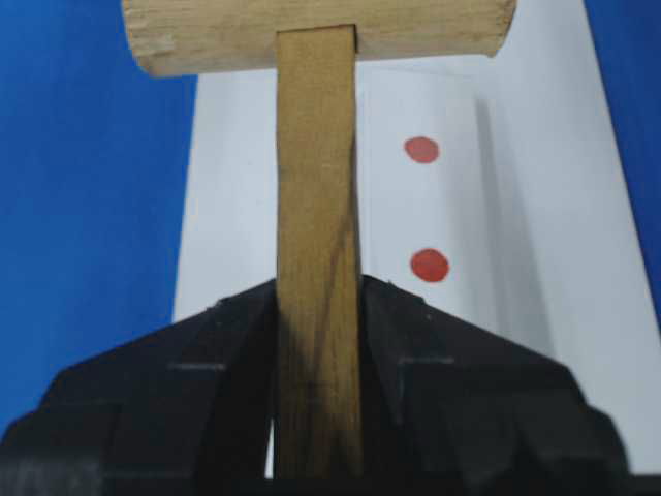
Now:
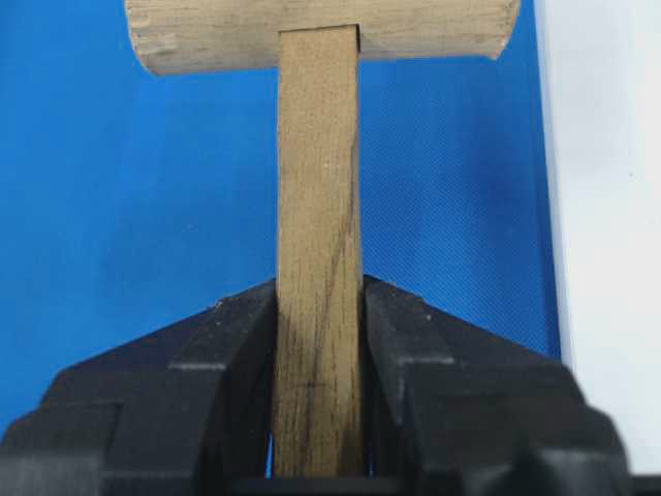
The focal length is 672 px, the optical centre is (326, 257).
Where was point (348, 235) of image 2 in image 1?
moved
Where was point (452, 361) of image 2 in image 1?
on the gripper
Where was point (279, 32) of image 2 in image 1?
moved
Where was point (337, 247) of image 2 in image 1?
moved
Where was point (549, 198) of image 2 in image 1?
[185, 198]
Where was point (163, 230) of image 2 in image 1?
out of view
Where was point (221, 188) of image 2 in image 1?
out of view
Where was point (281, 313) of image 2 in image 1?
moved
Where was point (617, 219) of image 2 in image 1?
[231, 215]
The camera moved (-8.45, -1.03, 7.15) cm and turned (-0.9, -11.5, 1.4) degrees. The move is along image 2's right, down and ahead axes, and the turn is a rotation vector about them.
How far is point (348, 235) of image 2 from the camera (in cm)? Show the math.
In image 1: it moved, so can't triangulate
Depth ≈ 13.7 cm
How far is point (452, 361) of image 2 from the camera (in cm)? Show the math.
In image 1: it moves with the camera, so can't triangulate
Depth ≈ 9.0 cm
